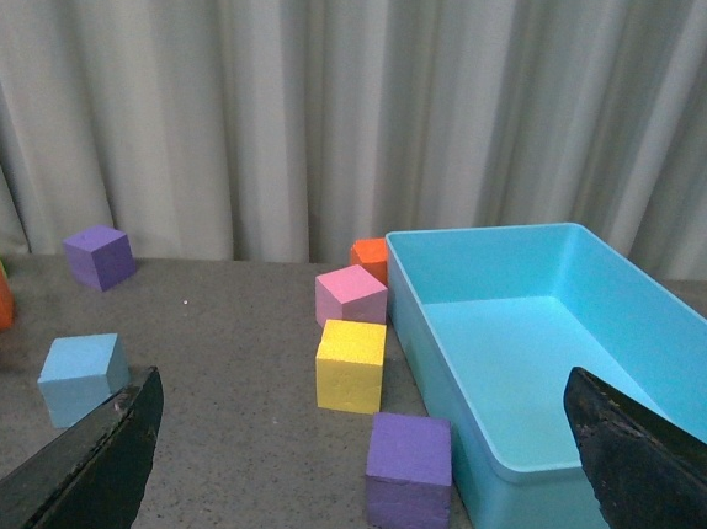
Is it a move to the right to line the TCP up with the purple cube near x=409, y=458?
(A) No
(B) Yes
B
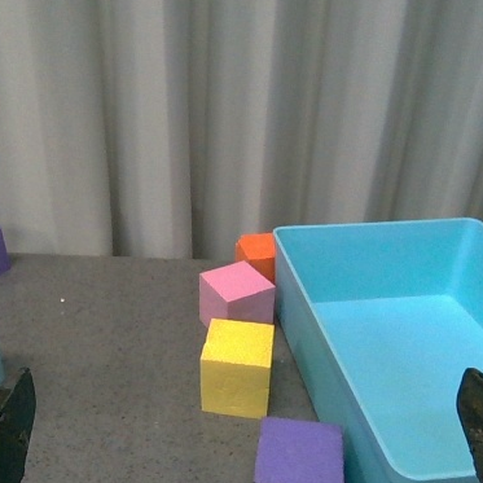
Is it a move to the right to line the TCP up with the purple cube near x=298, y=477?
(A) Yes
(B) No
A
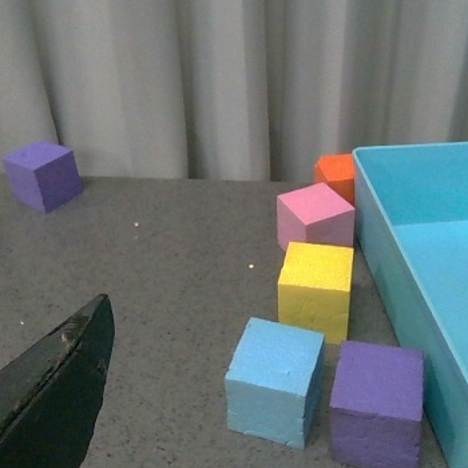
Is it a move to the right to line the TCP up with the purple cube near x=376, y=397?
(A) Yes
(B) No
A
